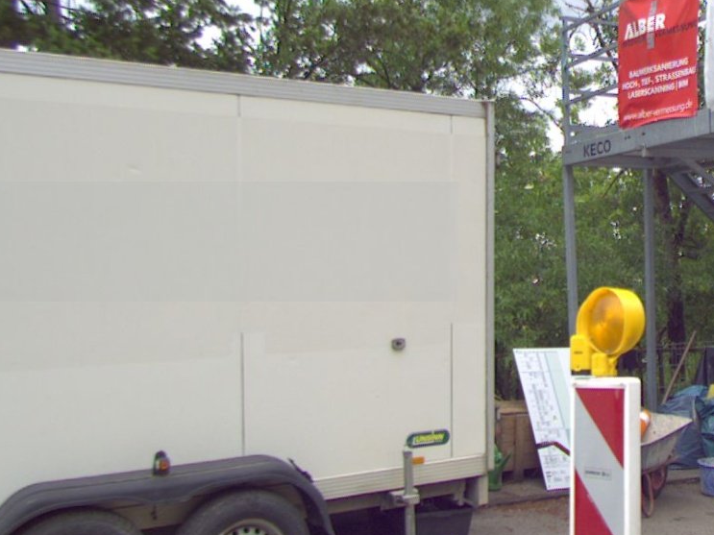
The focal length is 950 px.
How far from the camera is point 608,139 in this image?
25.4ft

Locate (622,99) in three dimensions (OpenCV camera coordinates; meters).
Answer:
(2.13, -1.32, 7.52)

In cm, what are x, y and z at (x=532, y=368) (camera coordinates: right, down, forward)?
(142, 79, 766)

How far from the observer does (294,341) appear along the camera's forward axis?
193 inches

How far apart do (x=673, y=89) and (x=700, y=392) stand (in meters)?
2.85

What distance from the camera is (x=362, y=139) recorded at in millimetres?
5019

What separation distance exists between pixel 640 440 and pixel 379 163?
10.3 ft

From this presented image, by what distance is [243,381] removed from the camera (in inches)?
188

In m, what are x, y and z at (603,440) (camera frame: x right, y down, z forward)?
(1.73, 1.18, 6.55)

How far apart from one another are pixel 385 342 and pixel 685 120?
315 centimetres

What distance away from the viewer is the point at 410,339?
5.15 m

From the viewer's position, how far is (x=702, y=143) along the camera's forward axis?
7470 mm

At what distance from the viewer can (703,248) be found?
13.3 meters

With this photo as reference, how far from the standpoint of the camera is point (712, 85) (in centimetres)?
647

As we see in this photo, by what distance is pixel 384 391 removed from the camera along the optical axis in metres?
5.10
